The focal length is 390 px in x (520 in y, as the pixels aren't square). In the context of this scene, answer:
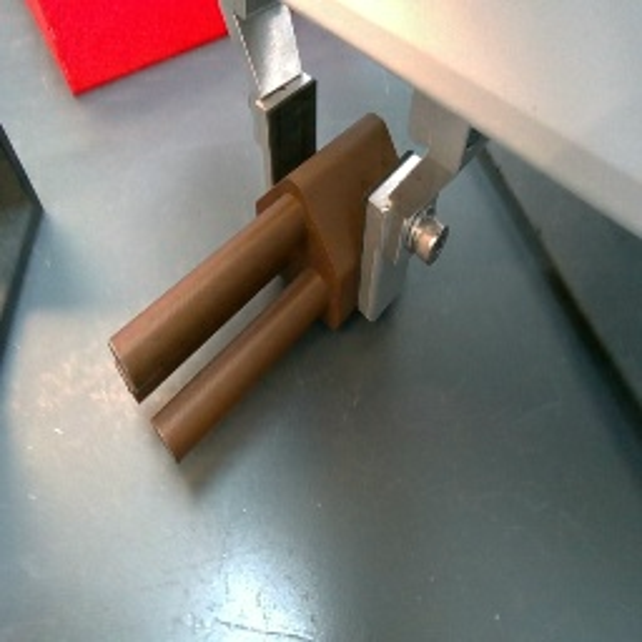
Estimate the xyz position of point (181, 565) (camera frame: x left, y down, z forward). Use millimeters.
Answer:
(36, 50, 106)

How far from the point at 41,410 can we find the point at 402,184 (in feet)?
0.420

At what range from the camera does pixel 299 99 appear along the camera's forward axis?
0.137 m

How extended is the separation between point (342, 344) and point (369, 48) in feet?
0.256

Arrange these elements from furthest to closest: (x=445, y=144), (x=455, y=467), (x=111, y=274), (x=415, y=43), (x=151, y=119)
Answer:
(x=151, y=119) > (x=111, y=274) > (x=455, y=467) > (x=445, y=144) > (x=415, y=43)

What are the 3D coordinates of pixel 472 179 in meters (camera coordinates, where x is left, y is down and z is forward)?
(-0.075, -0.050, 0.184)

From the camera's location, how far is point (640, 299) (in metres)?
0.123

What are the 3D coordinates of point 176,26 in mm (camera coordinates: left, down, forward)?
(86, -138, 242)

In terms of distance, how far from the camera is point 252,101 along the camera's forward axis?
135 mm

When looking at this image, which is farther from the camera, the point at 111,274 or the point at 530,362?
the point at 111,274

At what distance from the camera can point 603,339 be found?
0.129 meters

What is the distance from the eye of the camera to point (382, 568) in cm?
10.4

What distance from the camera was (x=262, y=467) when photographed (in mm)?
118

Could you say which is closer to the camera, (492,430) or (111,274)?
(492,430)

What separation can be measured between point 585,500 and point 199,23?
0.275 m

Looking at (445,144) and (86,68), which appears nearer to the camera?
(445,144)

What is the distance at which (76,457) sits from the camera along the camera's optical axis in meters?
0.121

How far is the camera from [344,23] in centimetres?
7.9

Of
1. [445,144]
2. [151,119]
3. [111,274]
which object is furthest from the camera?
[151,119]

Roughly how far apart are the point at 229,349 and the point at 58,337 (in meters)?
0.072

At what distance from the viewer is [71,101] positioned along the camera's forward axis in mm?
225

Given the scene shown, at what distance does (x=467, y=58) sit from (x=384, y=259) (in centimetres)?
6.0

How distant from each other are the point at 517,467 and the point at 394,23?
0.323 ft
